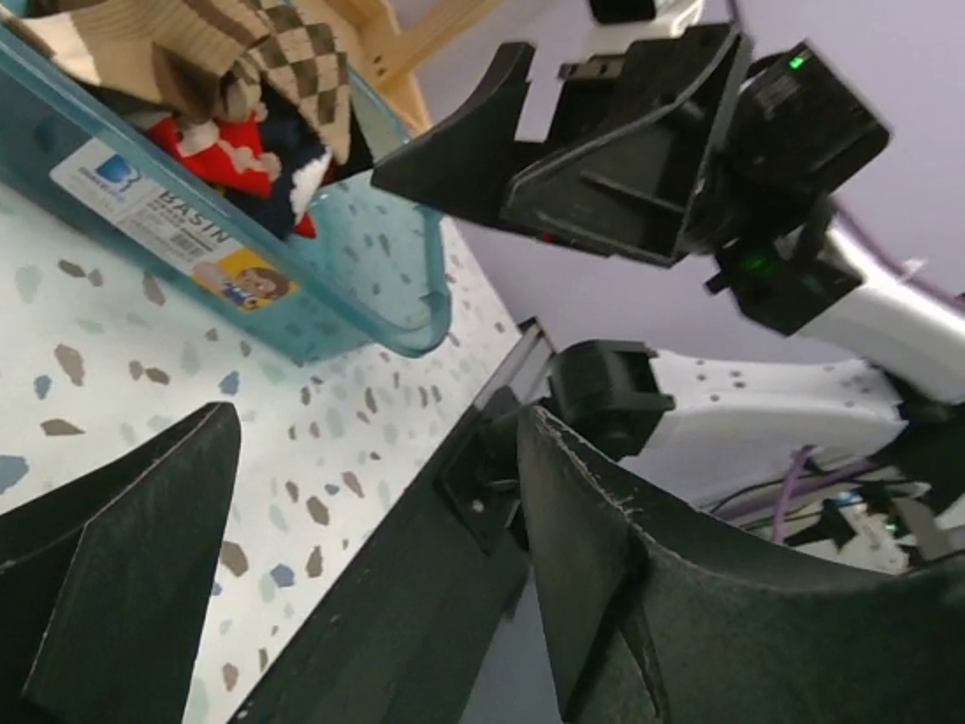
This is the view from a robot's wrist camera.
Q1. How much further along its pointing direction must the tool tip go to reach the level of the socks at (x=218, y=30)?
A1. about 27.4cm

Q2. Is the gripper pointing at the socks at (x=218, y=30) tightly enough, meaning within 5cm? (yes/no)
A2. no

